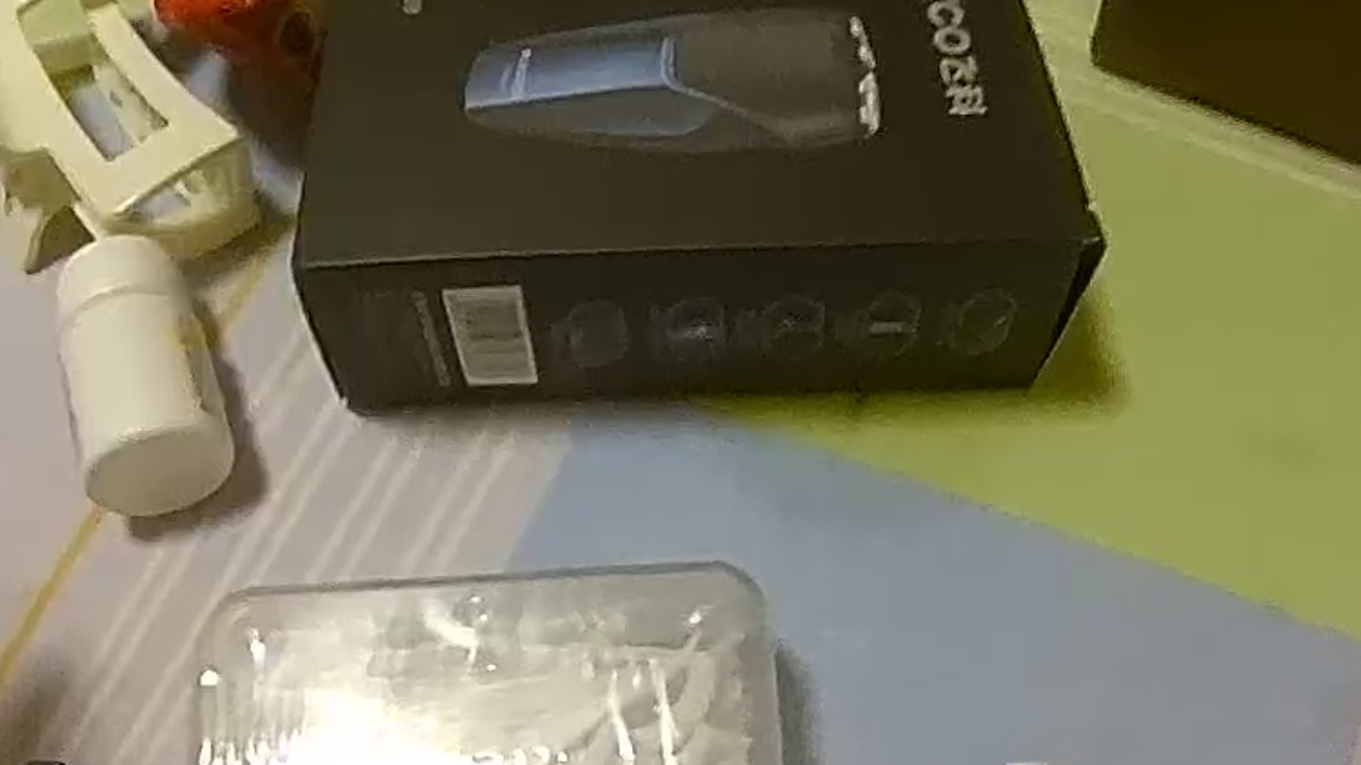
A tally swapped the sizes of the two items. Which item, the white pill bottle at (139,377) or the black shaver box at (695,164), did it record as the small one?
the black shaver box

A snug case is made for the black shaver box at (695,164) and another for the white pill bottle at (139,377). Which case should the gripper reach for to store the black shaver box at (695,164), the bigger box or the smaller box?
the bigger box

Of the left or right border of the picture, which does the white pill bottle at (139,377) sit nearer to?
left

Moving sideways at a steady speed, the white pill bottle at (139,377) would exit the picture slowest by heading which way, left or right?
right

